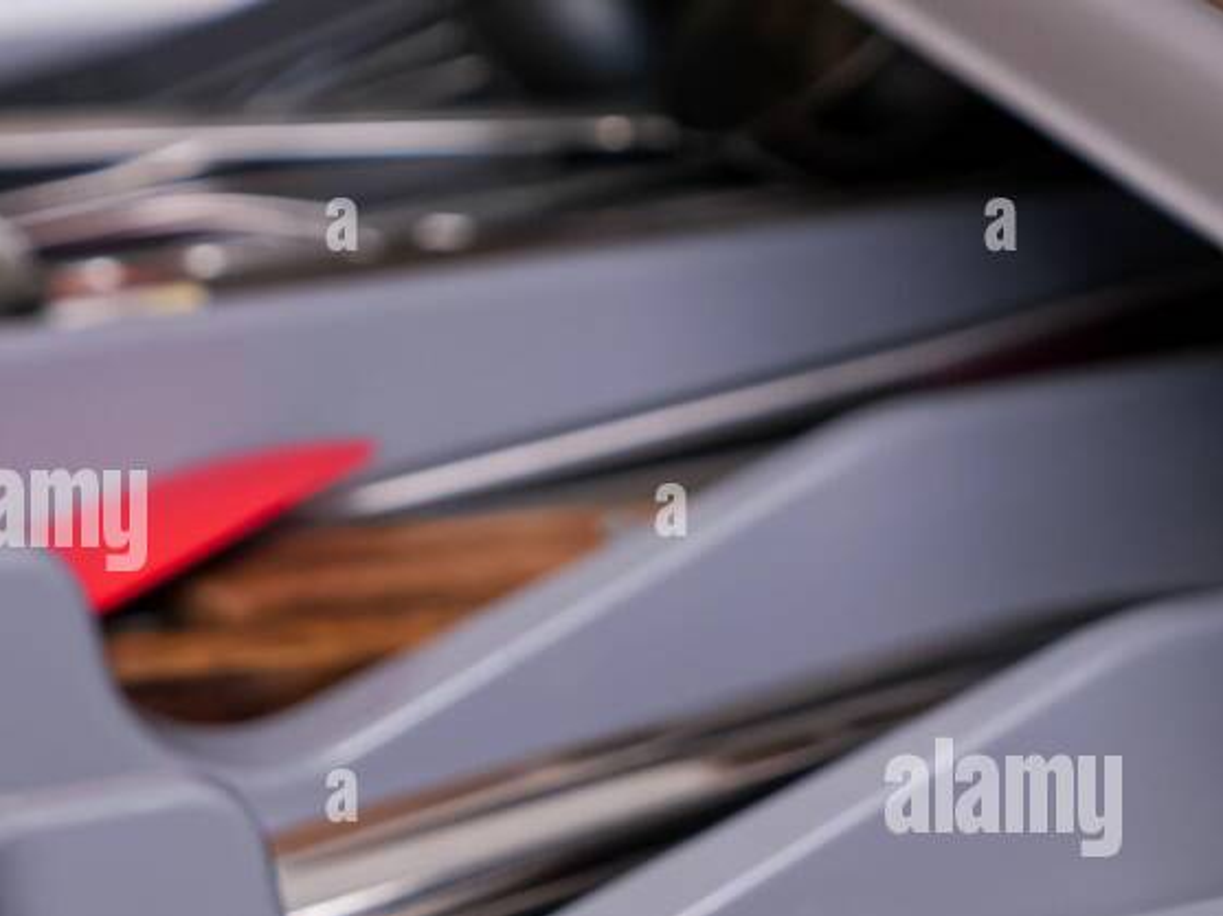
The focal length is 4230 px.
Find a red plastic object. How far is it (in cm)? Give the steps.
Location: (203, 515)
Endpoints: (73, 574), (367, 440)
Apparent size = sqrt((367 - 73)^2 + (574 - 440)^2) = 323 px
True size: about 4.5 cm
Distance from the camera = focal length * true size / apparent size = 4230 * 4.5 / 323 = 58.9 cm
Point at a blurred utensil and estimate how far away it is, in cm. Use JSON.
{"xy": [773, 398], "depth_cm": 62.6}
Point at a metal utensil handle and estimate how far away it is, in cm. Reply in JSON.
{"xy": [156, 139], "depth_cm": 71.1}
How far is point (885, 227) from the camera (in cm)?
62.5
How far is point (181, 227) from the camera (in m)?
0.704
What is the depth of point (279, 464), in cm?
59.8
